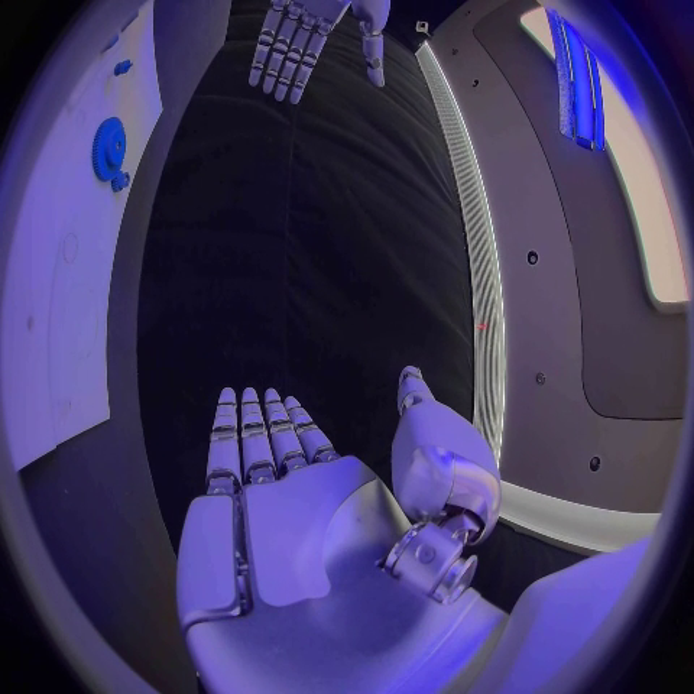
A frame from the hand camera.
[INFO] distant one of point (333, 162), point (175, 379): point (333, 162)
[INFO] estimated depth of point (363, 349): 76.8 centimeters
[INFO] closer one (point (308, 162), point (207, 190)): point (207, 190)
